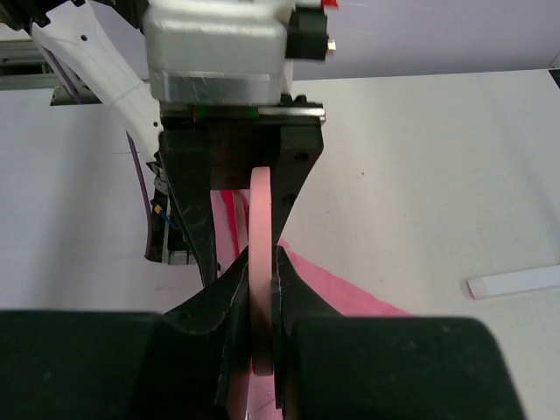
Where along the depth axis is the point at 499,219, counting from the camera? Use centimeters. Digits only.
57.5

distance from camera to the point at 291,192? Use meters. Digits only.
0.193

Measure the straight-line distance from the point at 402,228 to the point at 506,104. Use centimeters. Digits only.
38.7

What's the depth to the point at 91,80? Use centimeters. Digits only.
40.9

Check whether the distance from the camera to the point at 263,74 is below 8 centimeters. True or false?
false

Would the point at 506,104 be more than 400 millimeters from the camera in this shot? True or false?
true

